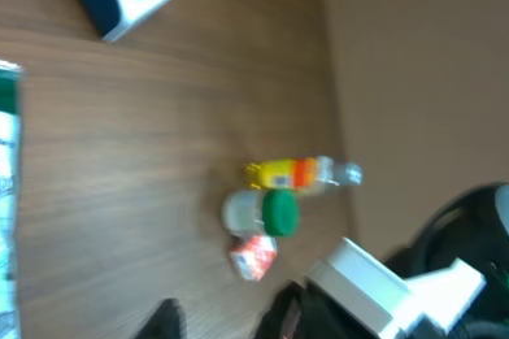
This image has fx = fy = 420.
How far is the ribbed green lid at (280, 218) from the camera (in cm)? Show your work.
Physical span ~ 5.9 cm
Edge pixels: (280, 190), (280, 235)
Apparent span = 235 - 190 = 45 px
Depth = focal length * physical span / apparent span = 420 * 5.9 / 45 = 55.1 cm
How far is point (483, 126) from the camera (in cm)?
84.7
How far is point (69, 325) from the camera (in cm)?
37.7
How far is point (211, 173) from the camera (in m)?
0.569
